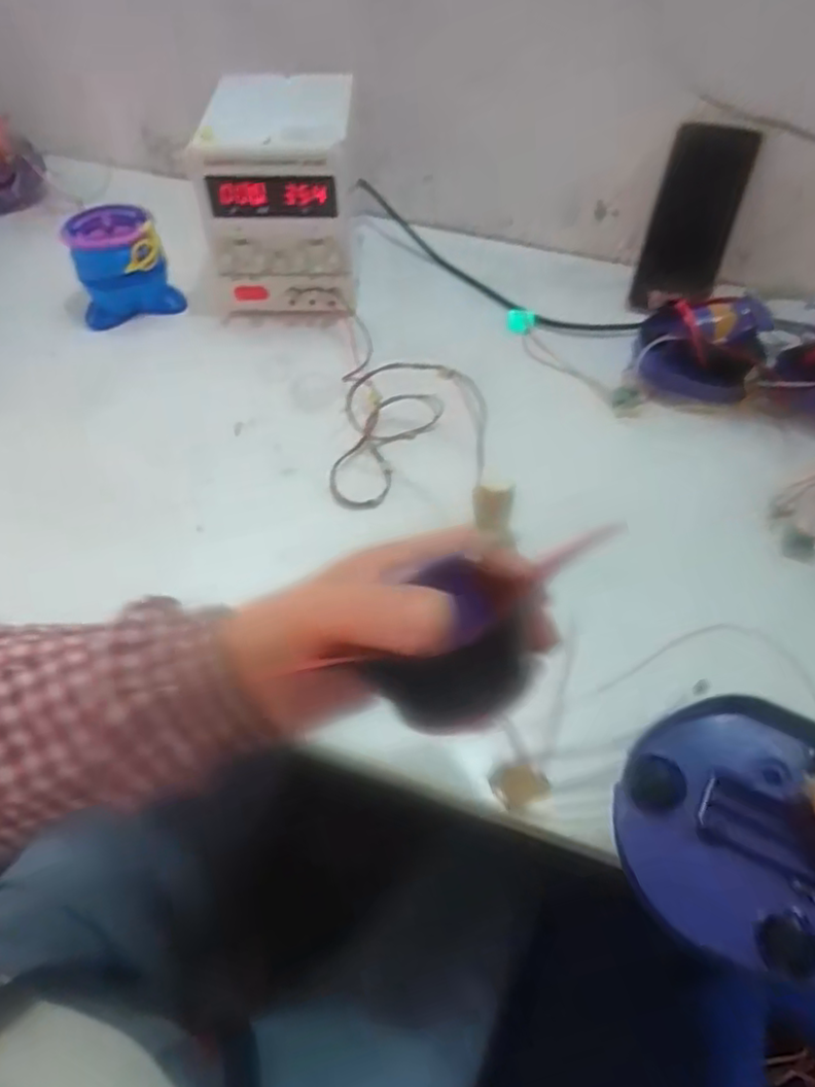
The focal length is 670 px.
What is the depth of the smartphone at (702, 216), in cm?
65.4
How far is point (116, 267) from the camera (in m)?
0.62
